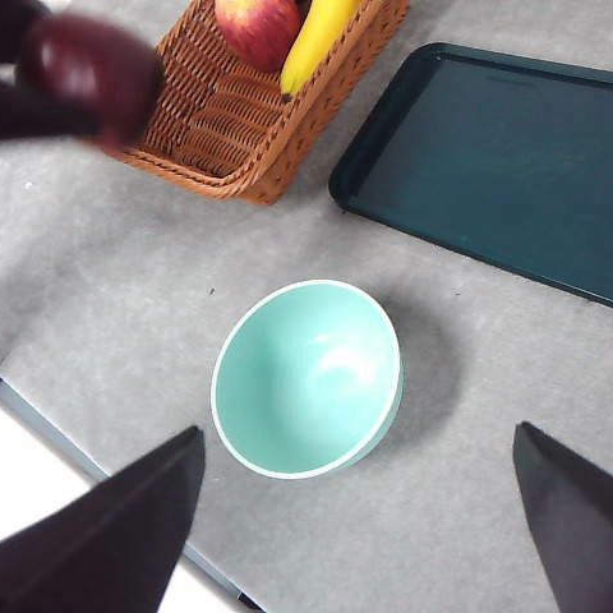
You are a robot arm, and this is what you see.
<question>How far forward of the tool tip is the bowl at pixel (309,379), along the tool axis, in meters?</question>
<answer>Around 0.238 m.</answer>
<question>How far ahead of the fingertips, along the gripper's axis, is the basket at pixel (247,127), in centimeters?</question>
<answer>Around 43.3 cm.</answer>
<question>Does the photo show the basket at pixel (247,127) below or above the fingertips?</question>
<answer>Above.</answer>
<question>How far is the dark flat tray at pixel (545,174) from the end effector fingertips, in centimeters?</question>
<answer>Around 31.9 cm.</answer>
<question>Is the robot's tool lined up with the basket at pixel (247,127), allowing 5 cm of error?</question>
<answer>No.</answer>
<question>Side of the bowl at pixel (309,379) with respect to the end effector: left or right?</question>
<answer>Left.</answer>
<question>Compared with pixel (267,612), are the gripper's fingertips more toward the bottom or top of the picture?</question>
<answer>Top.</answer>
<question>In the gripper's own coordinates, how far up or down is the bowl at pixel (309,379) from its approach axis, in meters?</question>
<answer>0.115 m down.</answer>
